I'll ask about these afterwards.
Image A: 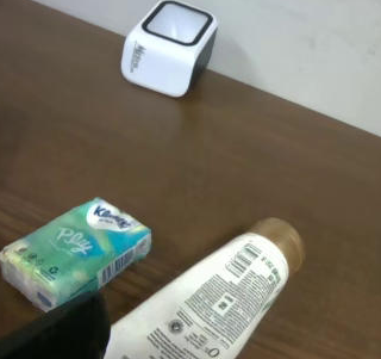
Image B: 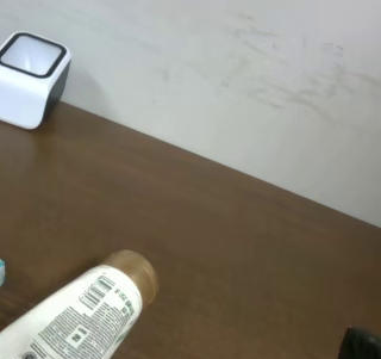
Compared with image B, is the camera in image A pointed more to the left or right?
left

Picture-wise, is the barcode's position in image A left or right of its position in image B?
right

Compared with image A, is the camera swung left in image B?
no

